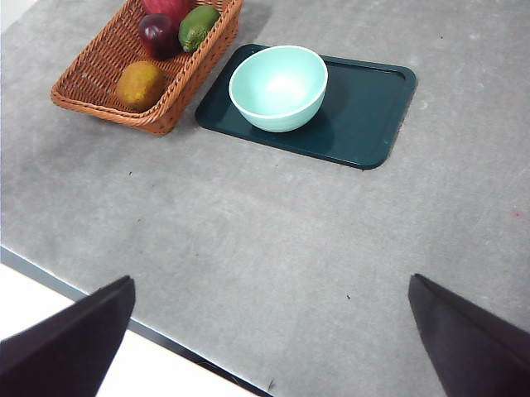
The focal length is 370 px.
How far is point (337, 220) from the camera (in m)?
0.406
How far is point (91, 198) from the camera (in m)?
0.486
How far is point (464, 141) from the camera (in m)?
0.426
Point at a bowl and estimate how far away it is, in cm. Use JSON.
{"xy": [277, 87], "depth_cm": 49.6}
